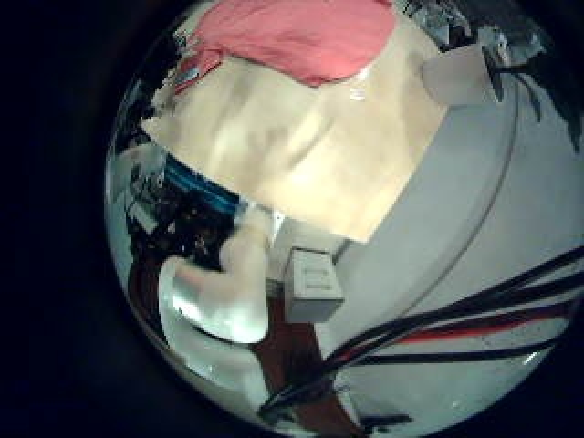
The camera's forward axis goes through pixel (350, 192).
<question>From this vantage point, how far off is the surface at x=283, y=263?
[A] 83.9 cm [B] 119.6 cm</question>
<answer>[B]</answer>
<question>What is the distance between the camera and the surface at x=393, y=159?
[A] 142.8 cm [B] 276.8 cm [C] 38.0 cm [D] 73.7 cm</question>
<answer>[C]</answer>
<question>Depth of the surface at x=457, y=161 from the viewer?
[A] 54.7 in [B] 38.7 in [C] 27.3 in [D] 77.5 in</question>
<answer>[C]</answer>
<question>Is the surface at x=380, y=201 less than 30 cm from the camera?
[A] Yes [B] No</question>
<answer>[B]</answer>
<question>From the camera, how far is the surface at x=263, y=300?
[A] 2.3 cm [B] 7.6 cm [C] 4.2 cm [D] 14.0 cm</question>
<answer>[D]</answer>
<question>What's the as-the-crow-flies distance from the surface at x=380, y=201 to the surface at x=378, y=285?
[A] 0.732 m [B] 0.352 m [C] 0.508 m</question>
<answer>[A]</answer>
